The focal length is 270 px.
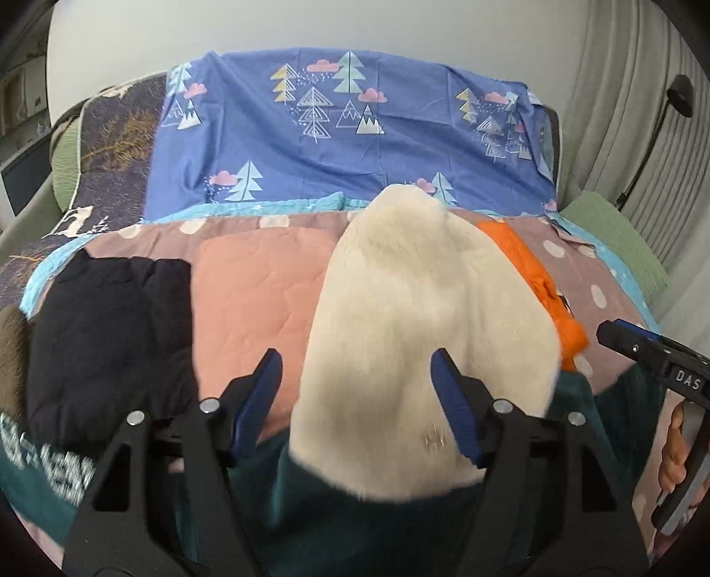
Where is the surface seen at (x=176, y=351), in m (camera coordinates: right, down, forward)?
(-0.162, 0.061, 0.203)

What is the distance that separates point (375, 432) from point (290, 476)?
0.070 meters

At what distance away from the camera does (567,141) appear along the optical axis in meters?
0.846

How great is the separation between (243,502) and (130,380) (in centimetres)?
12.8

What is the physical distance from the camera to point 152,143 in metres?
0.572

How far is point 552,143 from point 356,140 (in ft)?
2.642

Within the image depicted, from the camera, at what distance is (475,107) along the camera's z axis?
0.722 meters

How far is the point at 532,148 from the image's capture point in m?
0.778

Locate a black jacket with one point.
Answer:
[102, 328]

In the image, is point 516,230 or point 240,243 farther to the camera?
point 516,230

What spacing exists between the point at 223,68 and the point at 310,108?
323mm

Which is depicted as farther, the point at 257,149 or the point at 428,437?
the point at 257,149

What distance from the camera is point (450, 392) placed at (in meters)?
0.090

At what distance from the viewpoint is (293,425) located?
164mm

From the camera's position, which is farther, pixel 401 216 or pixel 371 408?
pixel 401 216

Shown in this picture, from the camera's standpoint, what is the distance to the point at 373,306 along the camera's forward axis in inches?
7.78

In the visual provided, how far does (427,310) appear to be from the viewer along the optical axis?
19.6cm

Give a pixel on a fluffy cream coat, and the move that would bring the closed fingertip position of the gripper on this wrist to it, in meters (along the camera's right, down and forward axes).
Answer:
[425,320], offset (0.051, -0.008, 0.062)

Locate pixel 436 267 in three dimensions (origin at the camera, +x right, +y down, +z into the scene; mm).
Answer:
(64, -13, 211)
